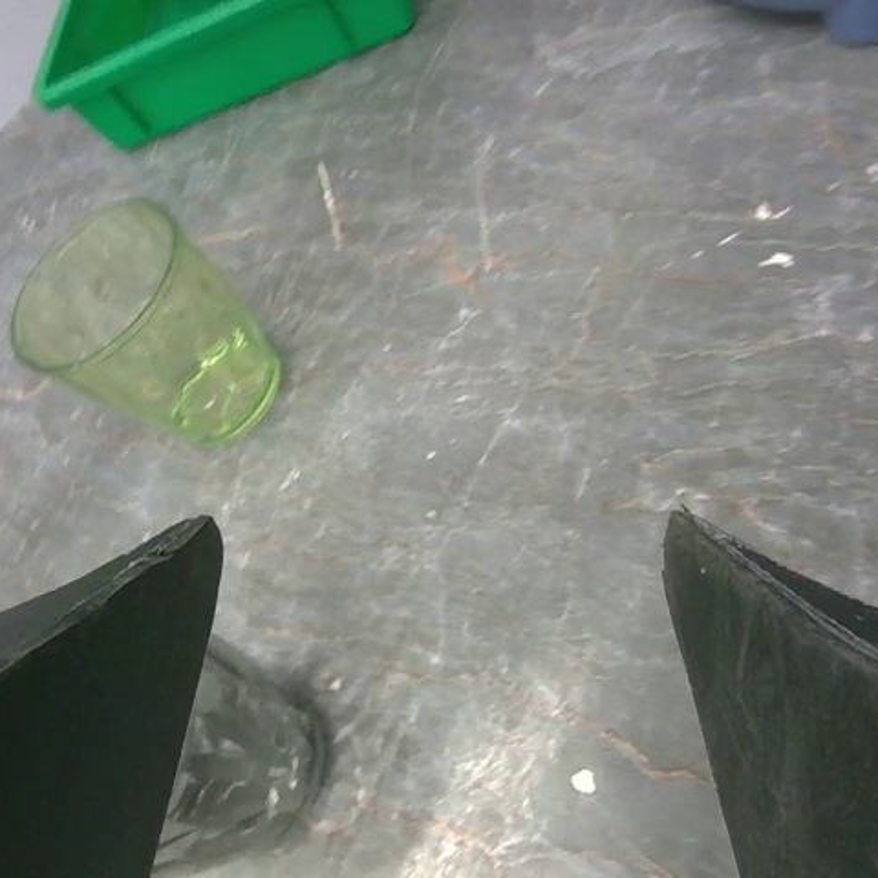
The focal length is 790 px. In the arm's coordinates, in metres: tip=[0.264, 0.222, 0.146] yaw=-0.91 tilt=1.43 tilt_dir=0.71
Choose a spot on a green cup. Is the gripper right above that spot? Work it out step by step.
Green cup: pixel (161, 346)
Where the gripper would land: (597, 687)
Offset right in the image ≈ -0.139 m
Offset up in the image ≈ 0.126 m
Image right, in the arm's axes = (cos(yaw), sin(yaw)) = (cos(-0.91), sin(-0.91)) = (0.614, -0.790)
Image up, in the arm's axes = (-sin(yaw), cos(yaw)) = (0.790, 0.614)
Move = offset right × image right + offset up × image up = -0.139 × (0.614, -0.790) + 0.126 × (0.790, 0.614) = (0.014, 0.187) m
Target = tip + move = (0.264, 0.222) + (0.014, 0.187) = (0.278, 0.409) m
Length of the move = √(0.014² + 0.187²) = 0.188 m
Lined up (within 0.02 m)? 0.188 ≥ 0.02, so no
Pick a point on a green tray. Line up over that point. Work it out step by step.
Green tray: pixel (150, 63)
Where the gripper would land: (597, 687)
Offset right in the image ≈ -0.207 m
Offset up in the image ≈ 0.359 m
Image right, in the arm's axes = (cos(yaw), sin(yaw)) = (cos(-0.91), sin(-0.91)) = (0.614, -0.790)
Image up, in the arm's axes = (-sin(yaw), cos(yaw)) = (0.790, 0.614)
Move = offset right × image right + offset up × image up = -0.207 × (0.614, -0.790) + 0.359 × (0.790, 0.614) = (0.157, 0.384) m
Target = tip + move = (0.264, 0.222) + (0.157, 0.384) = (0.421, 0.606) m
Length of the move = √(0.157² + 0.384²) = 0.415 m
Lined up already (within 0.02 m)? 0.415 ≥ 0.02, so no
